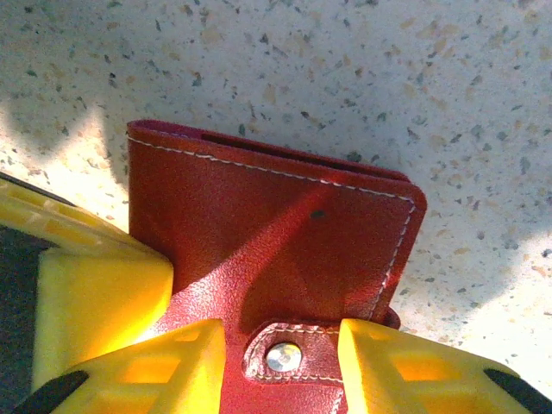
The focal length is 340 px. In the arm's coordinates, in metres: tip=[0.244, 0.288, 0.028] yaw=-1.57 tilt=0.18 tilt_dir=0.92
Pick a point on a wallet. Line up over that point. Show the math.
Wallet: at (286, 241)
Going straight down, the gripper lands at: (282, 335)
Offset right in the image ≈ 0.001 m
Offset up in the image ≈ 0.028 m
Image right, in the arm's axes = (cos(yaw), sin(yaw)) = (cos(-1.57), sin(-1.57)) = (0.001, -1.000)
Image up, in the arm's axes = (-sin(yaw), cos(yaw)) = (1.000, 0.001)
Move = offset right × image right + offset up × image up = 0.001 × (0.001, -1.000) + 0.028 × (1.000, 0.001) = (0.028, -0.001) m
New position = tip + move = (0.244, 0.288) + (0.028, -0.001) = (0.272, 0.287) m
Length of the move = √(0.028² + (-0.001)²) = 0.028 m
Lined up before the move (within 0.02 m)? 0.028 ≥ 0.02, so no
